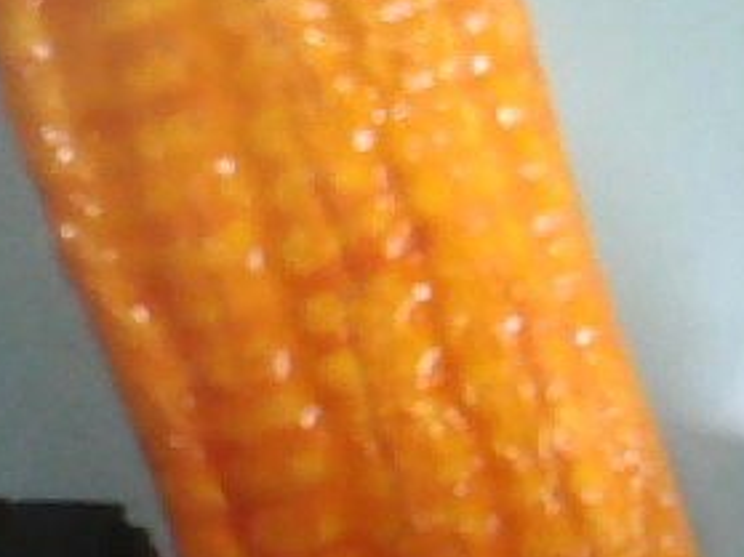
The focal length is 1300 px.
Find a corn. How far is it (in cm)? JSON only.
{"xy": [278, 97], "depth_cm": 9.0}
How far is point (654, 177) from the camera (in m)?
0.133
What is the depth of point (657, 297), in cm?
13.4
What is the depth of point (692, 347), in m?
0.135
